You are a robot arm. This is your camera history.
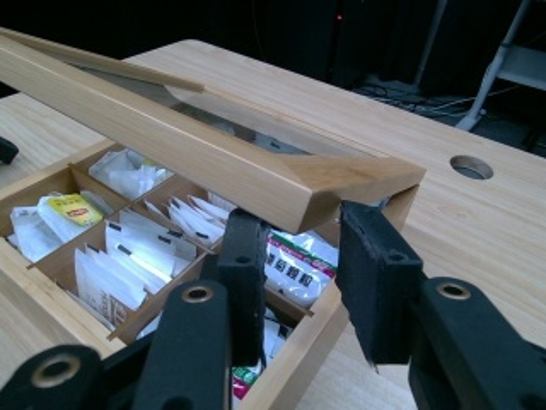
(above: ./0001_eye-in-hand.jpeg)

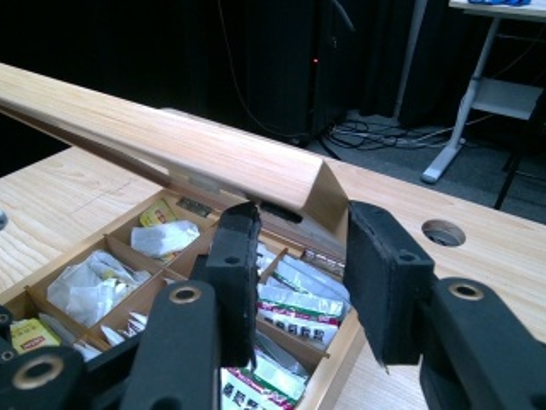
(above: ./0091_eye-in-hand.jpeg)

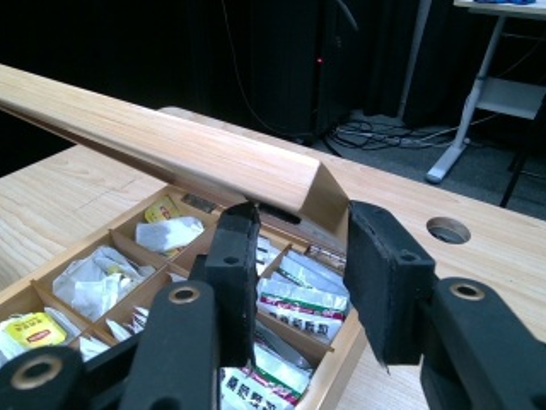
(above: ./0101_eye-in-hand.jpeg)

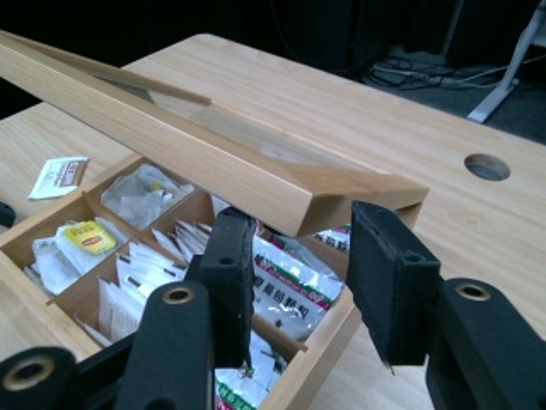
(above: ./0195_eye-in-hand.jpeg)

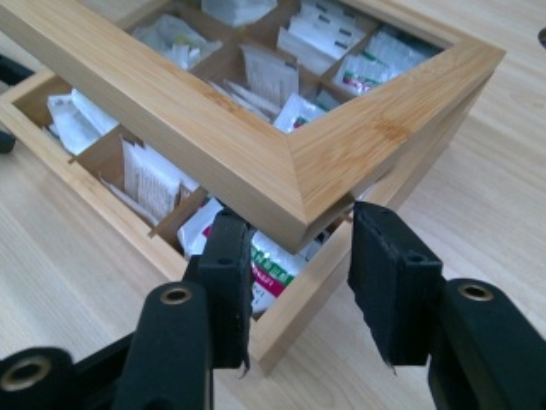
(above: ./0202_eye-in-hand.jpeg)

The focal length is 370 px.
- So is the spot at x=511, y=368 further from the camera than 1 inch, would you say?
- Yes
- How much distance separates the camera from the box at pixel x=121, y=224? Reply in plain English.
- Along the camera's viewing axis, the box at pixel x=121, y=224 is 7.3 inches out.
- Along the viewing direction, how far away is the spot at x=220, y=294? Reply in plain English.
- Measured from the camera, the spot at x=220, y=294 is 2.9 inches away.
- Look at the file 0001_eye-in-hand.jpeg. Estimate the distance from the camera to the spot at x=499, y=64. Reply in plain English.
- The spot at x=499, y=64 is at a depth of 66.4 inches.
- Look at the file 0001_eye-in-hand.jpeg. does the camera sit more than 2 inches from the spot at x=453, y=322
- Yes
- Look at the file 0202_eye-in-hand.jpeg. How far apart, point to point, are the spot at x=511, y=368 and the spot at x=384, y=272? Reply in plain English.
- A straight line from the spot at x=511, y=368 to the spot at x=384, y=272 would be 1.2 inches long.
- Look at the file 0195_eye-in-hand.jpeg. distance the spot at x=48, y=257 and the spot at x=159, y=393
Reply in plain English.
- The spot at x=159, y=393 lies at a distance from the spot at x=48, y=257 of about 10.3 inches.
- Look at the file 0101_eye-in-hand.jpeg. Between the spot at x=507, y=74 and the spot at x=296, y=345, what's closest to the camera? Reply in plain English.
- For the spot at x=507, y=74 versus the spot at x=296, y=345, closer to the camera is the spot at x=296, y=345.
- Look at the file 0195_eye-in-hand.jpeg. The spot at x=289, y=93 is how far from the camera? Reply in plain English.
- Looking through the camera, the spot at x=289, y=93 is about 21.4 inches away.
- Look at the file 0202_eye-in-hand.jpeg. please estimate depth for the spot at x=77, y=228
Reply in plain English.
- The spot at x=77, y=228 sits 10.5 inches from the camera.
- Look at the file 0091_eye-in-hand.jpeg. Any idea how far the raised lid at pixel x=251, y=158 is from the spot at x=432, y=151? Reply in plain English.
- The Euclidean distance from the raised lid at pixel x=251, y=158 to the spot at x=432, y=151 measures 84.3 inches.
